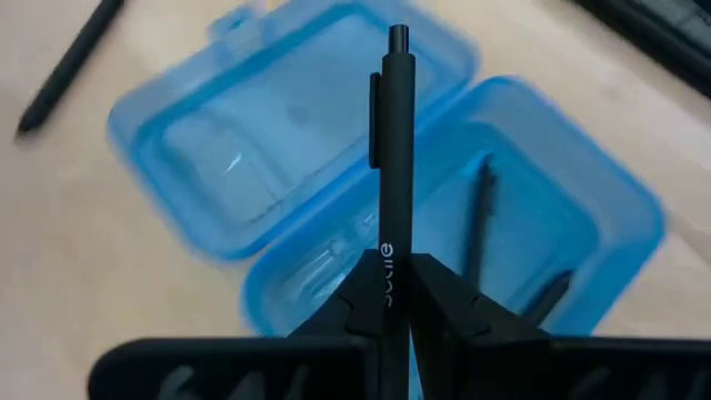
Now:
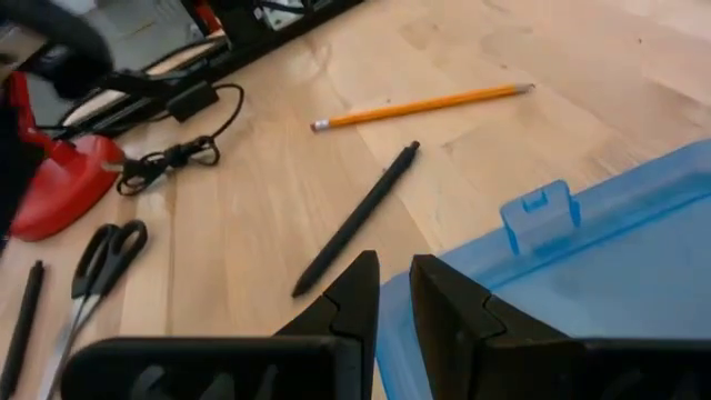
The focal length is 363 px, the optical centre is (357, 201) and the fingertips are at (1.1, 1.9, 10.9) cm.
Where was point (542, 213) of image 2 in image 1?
[240, 31]
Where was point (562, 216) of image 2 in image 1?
[257, 37]
